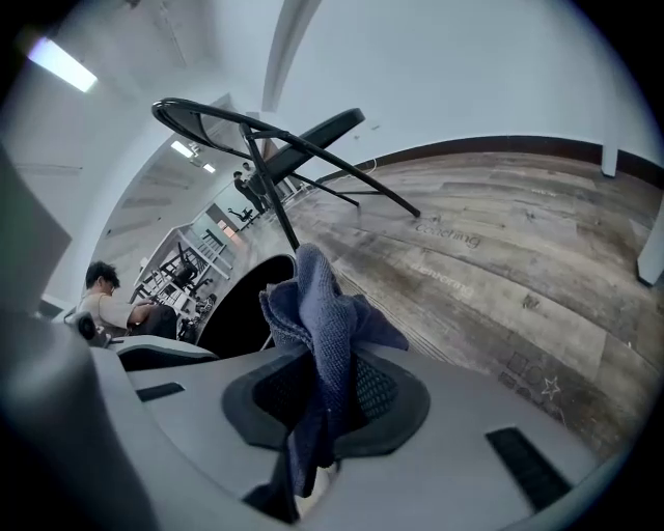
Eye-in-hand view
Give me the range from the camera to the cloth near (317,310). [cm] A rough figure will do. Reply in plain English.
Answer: That's 8 cm.
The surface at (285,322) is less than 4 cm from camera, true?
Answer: Nope
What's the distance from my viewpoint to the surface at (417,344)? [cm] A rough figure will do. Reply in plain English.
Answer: Depth: 26 cm.
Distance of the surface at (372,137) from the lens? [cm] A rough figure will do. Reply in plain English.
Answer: Roughly 108 cm.
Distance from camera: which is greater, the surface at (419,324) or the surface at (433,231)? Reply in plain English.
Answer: The surface at (433,231) lies farther out.
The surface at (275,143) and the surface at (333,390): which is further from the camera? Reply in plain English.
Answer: The more distant is the surface at (275,143).
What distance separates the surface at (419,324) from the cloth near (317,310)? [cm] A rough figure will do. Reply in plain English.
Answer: The distance is about 29 cm.
